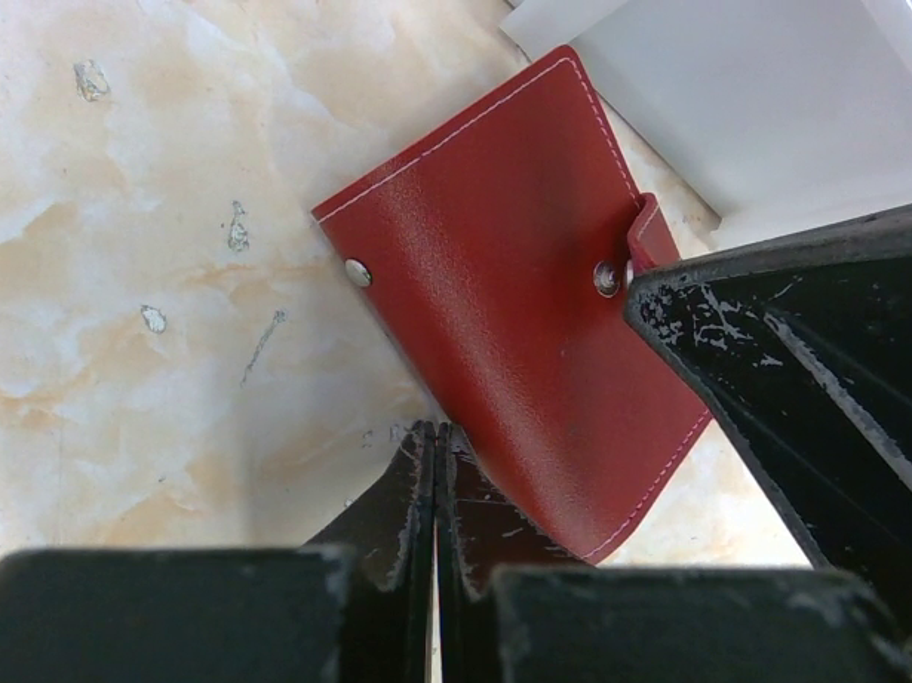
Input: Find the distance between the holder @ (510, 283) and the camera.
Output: About 14.5 centimeters
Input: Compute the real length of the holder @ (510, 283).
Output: About 10.5 centimeters
